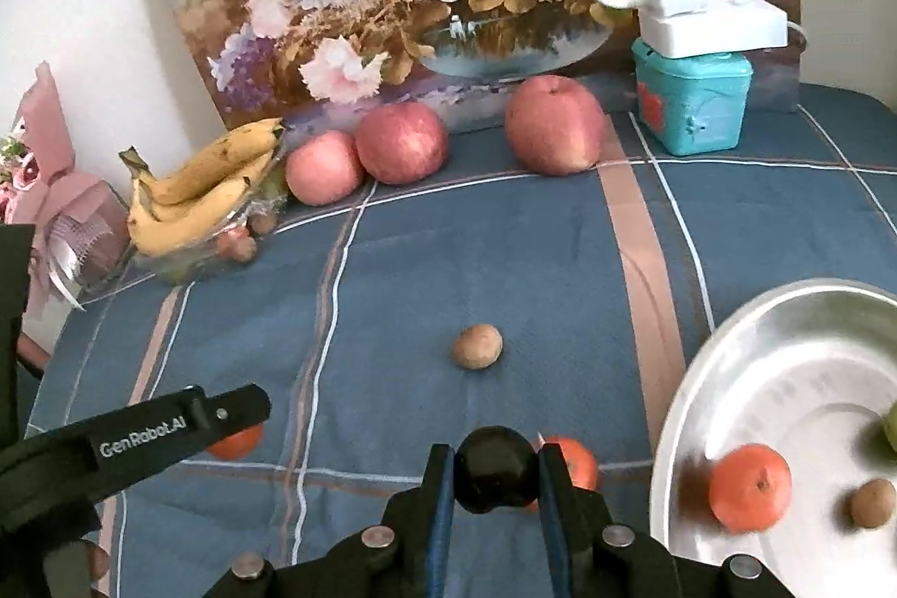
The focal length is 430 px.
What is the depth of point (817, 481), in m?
0.155
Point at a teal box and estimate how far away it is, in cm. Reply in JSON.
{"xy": [694, 98], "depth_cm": 23.7}
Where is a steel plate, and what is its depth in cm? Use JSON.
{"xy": [802, 373], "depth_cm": 18.1}
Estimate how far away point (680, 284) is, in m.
0.220
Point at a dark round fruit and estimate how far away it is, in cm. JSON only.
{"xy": [494, 460], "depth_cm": 11.3}
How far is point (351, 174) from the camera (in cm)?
32.9
